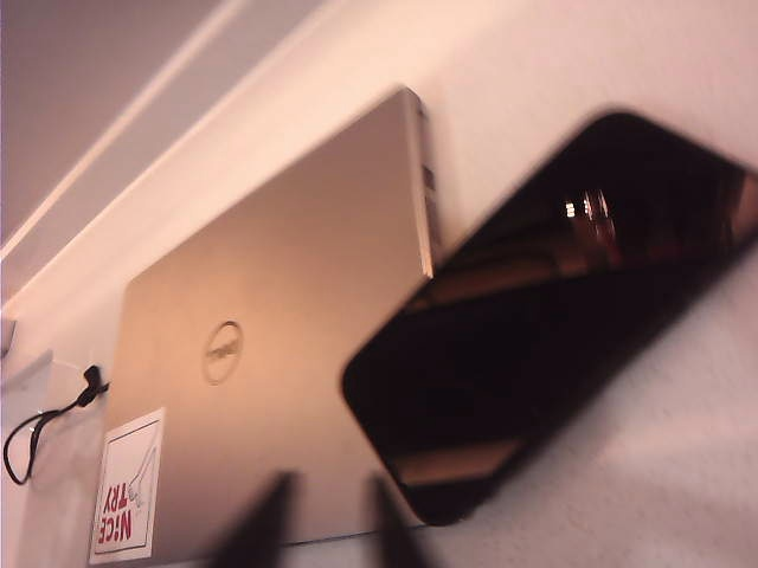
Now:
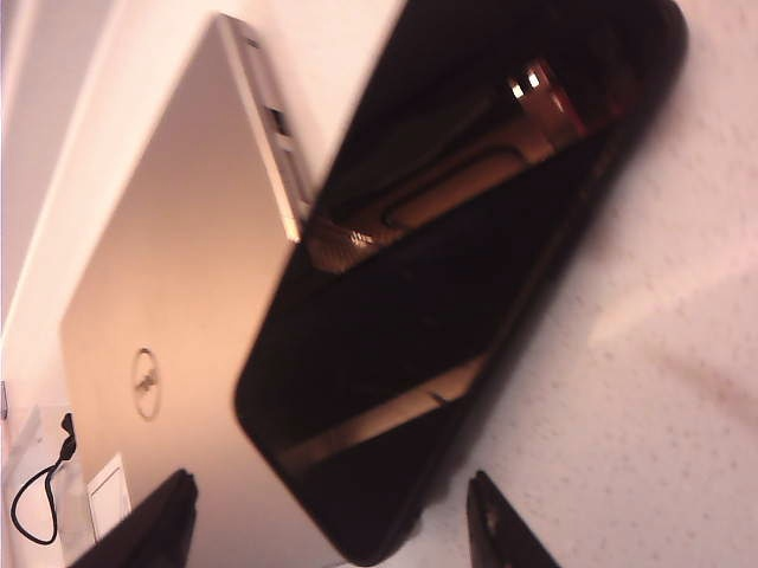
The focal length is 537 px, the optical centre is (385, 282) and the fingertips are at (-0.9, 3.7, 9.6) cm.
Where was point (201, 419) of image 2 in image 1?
[277, 392]
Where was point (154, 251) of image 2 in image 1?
[272, 245]
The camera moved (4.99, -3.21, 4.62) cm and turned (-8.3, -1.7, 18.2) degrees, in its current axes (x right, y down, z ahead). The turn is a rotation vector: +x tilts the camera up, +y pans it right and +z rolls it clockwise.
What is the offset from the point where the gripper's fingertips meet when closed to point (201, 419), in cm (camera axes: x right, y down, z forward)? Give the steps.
Same point in image 1: (277, 392)
Lens distortion: small
Corrected for the turn = (277, 392) rotated by (8.3, 1.7, -18.2) degrees = (322, 338)
Shift in x = 322 − 201 = 121 px
Pixels from centre = 322 − 385 = -63 px
Depth = (focal length × move right − pixels from centre × move ahead) ÷ shift = (537 × 4.99 − (-63) × 4.62) ÷ 121 = (2679.63 − (-291.06)) ÷ 121 = 2970.69 ÷ 121 = 24.6 cm
Right of the camera = (x − centre x) × depth ÷ focal length = (201 − 385) × 24.6 ÷ 537 = -8.4 cm
Down from the camera = (y − centre y) × depth ÷ focal length = (419 − 282) × 24.6 ÷ 537 = 6.3 cm
From the fingertips = (right, down, depth) − fingertips = (-8.4, 6.3, 24.6) − (-0.9, 3.7, 9.6) = (-7.5, 2.6, 15.0) cm
If I closed now, would that point be between the fingertips? no
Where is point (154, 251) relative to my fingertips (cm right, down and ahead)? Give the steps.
Same point in image 1: (272, 245)
Lens distortion: small
Corrected for the turn = (272, 245) rotated by (8.3, 1.7, -18.2) degrees = (268, 203)
Shift in x = 268 − 154 = 114 px
Pixels from centre = 268 − 385 = -117 px
Depth = (focal length × move right − pixels from centre × move ahead) ÷ shift = (537 × 4.99 − (-117) × 4.62) ÷ 114 = (2679.63 − (-540.54)) ÷ 114 = 3220.17 ÷ 114 = 28.2 cm
Right of the camera = (x − centre x) × depth ÷ focal length = (154 − 385) × 28.2 ÷ 537 = -12.1 cm
Down from the camera = (y − centre y) × depth ÷ focal length = (251 − 282) × 28.2 ÷ 537 = -1.6 cm
From the fingertips = (right, down, depth) − fingertips = (-12.1, -1.6, 28.2) − (-0.9, 3.7, 9.6) = (-11.2, -5.3, 18.6) cm
If I closed now, would that point be between the fingertips? no
